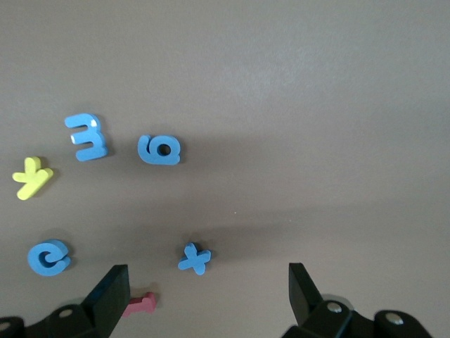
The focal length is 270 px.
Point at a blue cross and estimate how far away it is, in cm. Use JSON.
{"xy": [193, 259], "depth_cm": 23.8}
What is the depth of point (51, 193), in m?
0.23
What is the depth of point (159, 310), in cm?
25.5
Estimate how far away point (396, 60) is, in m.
0.21
